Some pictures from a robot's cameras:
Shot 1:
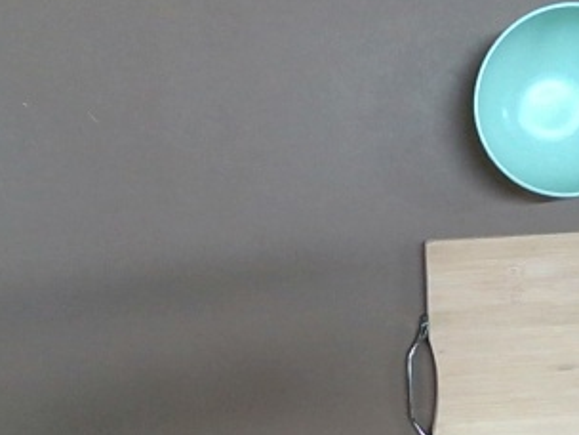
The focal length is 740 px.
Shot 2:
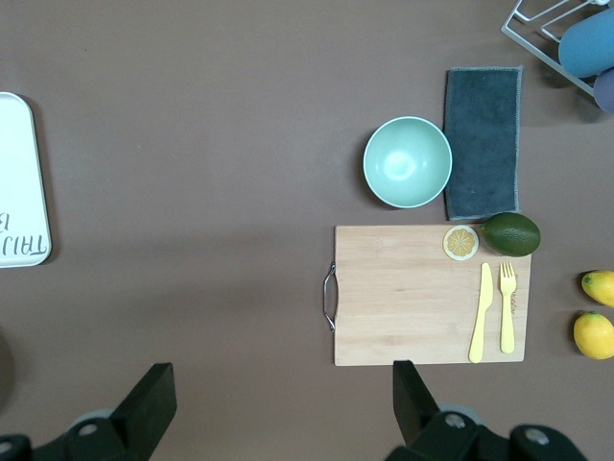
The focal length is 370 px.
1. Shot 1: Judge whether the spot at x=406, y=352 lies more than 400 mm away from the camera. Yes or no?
Yes.
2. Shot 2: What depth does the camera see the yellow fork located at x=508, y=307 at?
Around 624 mm.
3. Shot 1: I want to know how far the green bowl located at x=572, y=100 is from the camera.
Around 551 mm.
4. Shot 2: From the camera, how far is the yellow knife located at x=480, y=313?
Around 622 mm.
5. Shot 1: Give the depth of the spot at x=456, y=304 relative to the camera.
Around 573 mm.
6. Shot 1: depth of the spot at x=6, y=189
Around 608 mm.
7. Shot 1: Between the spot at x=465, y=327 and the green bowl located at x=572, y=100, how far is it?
Around 191 mm.
